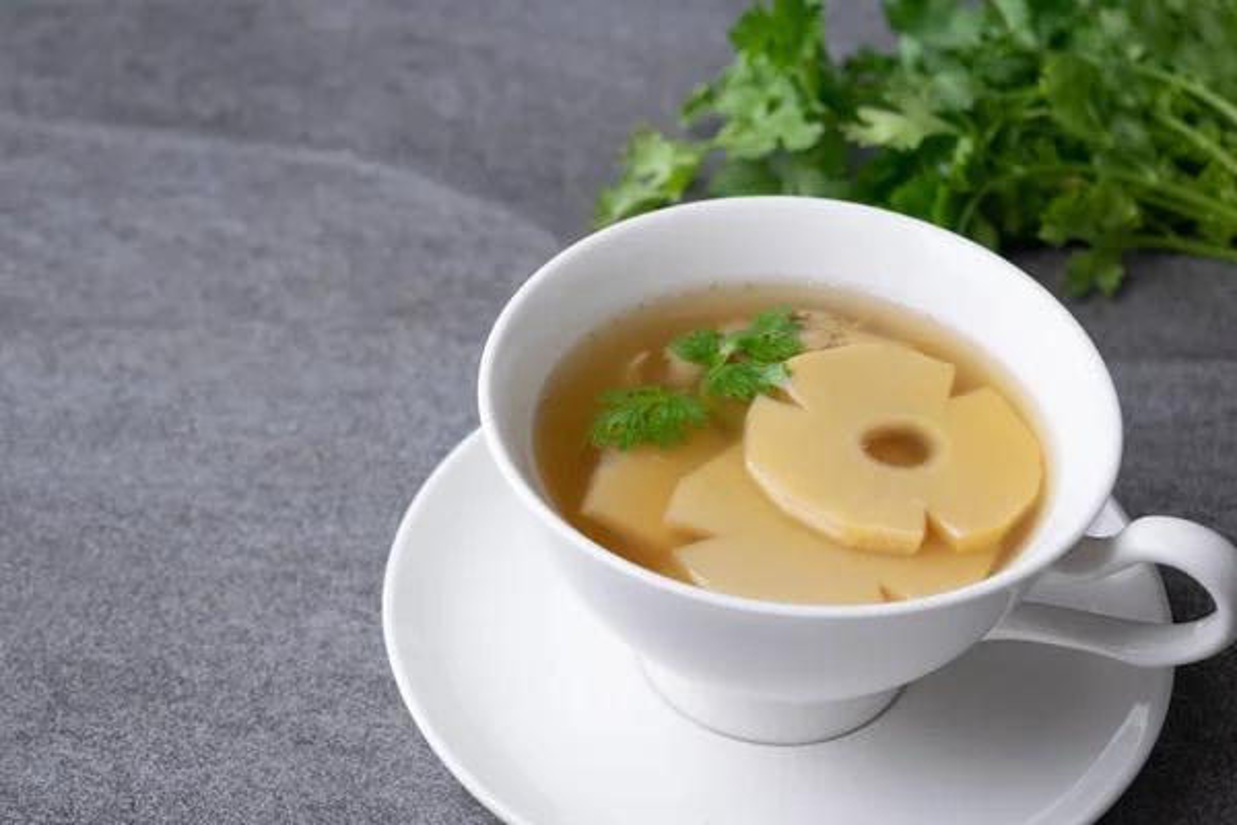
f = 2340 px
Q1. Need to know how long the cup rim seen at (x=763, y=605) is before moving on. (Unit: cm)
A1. I make the cup rim seen at (x=763, y=605) about 9.6 cm.

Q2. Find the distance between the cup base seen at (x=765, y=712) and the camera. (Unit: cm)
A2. About 37.5 cm from the camera.

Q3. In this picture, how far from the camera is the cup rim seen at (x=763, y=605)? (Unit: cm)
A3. Close to 33.6 cm.

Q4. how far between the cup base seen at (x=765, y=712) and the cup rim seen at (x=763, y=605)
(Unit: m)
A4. Approximately 0.044 m.

